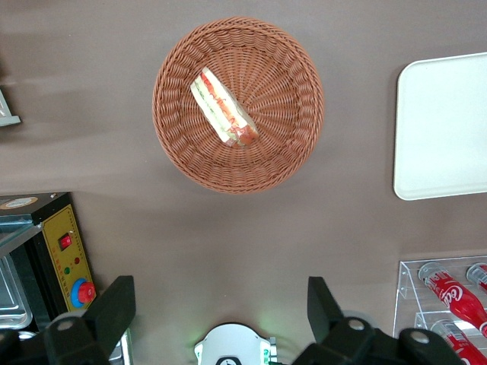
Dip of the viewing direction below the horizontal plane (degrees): 72°
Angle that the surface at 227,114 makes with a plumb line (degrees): 48°
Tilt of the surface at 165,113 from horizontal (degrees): 60°
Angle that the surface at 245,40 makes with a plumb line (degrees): 25°
